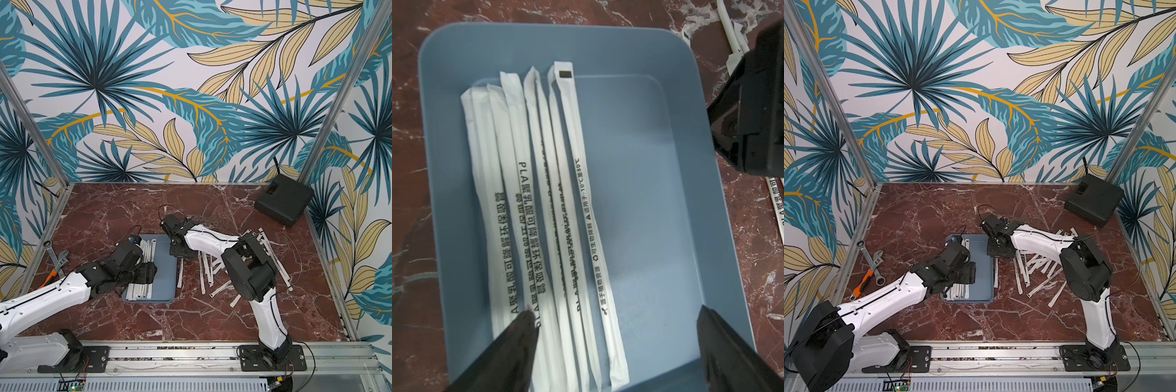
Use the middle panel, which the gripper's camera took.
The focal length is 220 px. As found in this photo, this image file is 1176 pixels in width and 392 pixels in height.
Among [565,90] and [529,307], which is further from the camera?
[565,90]

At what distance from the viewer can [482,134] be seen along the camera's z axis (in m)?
0.169

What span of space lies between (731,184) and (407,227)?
0.262m

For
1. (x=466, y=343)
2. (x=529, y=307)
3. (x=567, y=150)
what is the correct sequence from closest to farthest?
1. (x=466, y=343)
2. (x=529, y=307)
3. (x=567, y=150)

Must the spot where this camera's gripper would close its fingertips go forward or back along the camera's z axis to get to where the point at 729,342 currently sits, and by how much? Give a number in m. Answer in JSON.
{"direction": "back", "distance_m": 0.029}

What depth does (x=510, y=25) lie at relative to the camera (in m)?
0.147

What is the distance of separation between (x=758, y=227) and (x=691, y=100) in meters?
0.133

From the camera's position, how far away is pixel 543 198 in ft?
0.557

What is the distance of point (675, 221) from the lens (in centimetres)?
18.5

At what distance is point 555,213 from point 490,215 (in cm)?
4.3

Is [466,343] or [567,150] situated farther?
[567,150]

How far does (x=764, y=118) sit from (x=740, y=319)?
0.134 m

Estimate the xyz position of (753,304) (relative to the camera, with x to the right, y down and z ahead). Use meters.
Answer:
(0.152, 0.093, 0.184)

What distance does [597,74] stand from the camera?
0.192 metres

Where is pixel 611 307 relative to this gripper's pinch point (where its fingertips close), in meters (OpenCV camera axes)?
(0.006, 0.030, 0.072)

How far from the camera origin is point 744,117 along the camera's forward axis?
112 mm

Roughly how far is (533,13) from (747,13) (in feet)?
0.752

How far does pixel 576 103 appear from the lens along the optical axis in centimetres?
18.2

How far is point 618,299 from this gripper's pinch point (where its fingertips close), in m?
0.082

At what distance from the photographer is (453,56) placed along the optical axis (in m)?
0.156

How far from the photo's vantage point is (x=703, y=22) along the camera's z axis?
0.704ft

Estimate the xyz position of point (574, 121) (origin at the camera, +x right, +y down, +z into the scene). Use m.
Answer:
(-0.010, -0.056, 0.179)

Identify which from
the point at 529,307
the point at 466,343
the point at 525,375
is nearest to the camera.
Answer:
the point at 525,375

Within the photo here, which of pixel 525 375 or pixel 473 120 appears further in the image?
pixel 473 120

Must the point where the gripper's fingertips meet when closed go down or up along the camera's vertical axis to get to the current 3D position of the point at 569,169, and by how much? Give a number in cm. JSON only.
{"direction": "up", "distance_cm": 7.0}

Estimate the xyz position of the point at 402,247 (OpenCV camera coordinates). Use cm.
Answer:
(-12.2, 3.2, 16.5)

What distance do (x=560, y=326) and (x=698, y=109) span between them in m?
0.191
